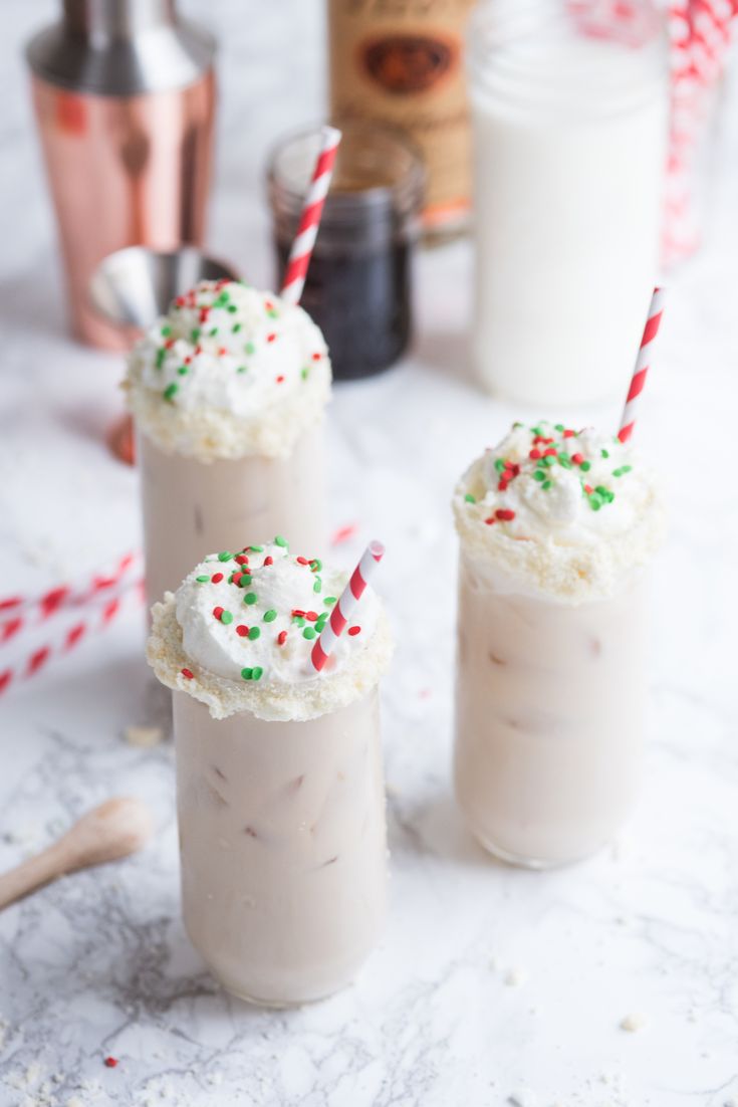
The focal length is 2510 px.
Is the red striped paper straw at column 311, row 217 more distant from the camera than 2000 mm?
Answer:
no
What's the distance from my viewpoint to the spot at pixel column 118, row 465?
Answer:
101.1 cm or so.
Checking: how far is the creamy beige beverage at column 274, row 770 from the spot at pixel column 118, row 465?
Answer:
Best guess: 29.3 cm.
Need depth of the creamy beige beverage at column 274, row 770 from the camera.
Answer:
74.5 cm, roughly.
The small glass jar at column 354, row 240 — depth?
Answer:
The small glass jar at column 354, row 240 sits about 101.8 cm away.
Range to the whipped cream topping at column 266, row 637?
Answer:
73.6 cm, roughly.
